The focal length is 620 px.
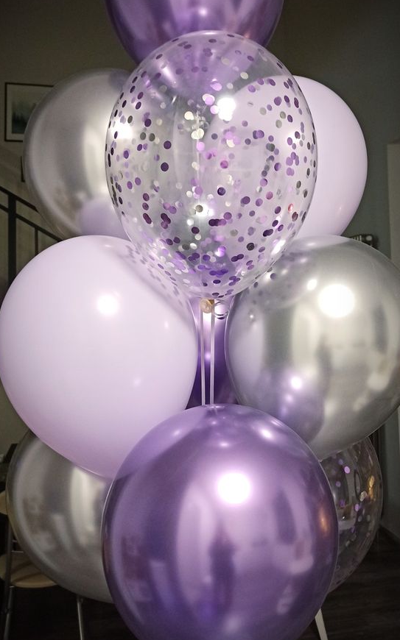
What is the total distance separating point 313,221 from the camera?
105cm

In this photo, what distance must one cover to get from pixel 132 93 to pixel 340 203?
0.44 m

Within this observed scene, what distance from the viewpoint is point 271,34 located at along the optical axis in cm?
99

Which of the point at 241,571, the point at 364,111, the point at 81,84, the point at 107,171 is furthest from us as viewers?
the point at 364,111

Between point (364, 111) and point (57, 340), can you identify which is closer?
point (57, 340)

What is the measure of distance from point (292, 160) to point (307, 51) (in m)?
4.37

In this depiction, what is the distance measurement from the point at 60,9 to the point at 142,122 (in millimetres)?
5484

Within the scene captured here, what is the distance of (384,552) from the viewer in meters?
3.53

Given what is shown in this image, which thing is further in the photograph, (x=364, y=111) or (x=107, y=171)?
(x=364, y=111)

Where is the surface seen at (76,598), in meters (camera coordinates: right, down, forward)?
(-0.52, 1.17, 2.69)

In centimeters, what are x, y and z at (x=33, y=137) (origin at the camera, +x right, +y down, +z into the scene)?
(-28, -31, 104)

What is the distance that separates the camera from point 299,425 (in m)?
0.90

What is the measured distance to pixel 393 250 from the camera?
140 inches

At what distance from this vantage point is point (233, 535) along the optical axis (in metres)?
0.71

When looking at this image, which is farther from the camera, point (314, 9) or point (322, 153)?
point (314, 9)

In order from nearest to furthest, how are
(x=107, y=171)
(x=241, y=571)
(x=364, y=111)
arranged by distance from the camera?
(x=241, y=571)
(x=107, y=171)
(x=364, y=111)

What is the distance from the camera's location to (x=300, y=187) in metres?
0.80

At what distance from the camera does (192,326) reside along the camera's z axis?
2.93 feet

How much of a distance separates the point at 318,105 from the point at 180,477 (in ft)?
2.21

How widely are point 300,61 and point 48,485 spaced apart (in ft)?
15.2

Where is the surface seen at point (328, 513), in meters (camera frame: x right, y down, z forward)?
(0.16, 0.24, 0.78)

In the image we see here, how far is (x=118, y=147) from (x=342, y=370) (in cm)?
43

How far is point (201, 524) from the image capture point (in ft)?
2.35
